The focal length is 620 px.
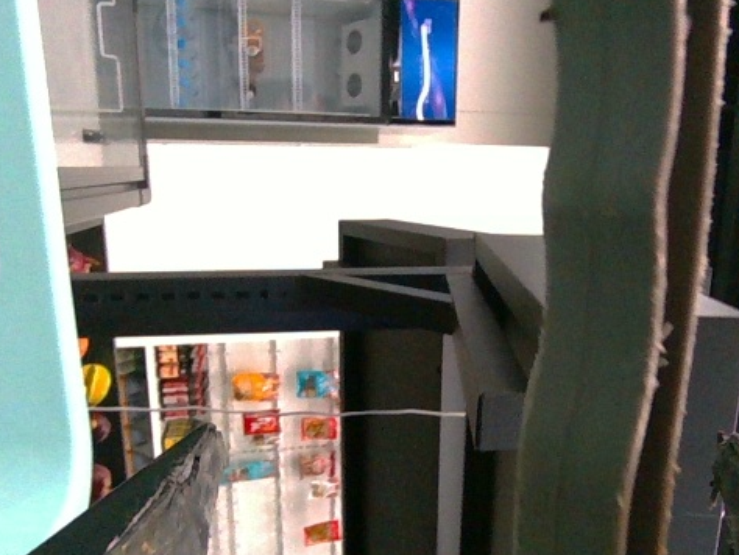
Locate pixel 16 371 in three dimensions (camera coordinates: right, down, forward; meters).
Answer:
(-0.121, 0.033, 0.219)

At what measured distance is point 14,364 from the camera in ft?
0.718

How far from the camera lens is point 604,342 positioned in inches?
2.64

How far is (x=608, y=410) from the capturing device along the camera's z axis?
0.067 meters

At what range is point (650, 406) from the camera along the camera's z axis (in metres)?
0.067

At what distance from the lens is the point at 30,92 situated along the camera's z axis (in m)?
0.218

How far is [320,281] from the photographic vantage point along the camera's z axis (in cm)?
66.6

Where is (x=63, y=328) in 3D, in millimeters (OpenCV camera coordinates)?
(-108, 18, 226)

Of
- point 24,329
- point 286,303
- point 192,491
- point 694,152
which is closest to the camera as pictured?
point 694,152

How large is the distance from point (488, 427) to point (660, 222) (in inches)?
9.96

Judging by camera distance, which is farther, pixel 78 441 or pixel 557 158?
pixel 78 441

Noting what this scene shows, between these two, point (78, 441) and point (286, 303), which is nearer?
point (78, 441)

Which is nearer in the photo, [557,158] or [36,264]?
[557,158]

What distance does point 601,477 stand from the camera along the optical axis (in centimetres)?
6.7

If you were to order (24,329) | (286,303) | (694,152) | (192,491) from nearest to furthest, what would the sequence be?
(694,152)
(192,491)
(24,329)
(286,303)

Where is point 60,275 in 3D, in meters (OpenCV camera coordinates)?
(-0.109, -0.001, 0.227)

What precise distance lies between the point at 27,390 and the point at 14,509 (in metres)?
0.042

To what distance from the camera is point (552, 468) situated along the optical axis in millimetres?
70

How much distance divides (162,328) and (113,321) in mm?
49

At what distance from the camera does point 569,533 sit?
69 millimetres

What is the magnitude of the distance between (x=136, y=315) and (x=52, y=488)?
1.505 ft

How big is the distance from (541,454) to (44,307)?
0.200 m

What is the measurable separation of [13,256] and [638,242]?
214mm
